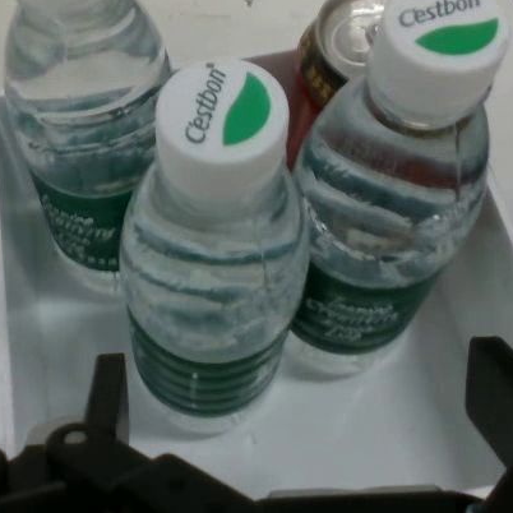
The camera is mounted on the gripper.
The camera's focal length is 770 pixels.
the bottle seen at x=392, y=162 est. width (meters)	0.057
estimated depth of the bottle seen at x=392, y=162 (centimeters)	21.7
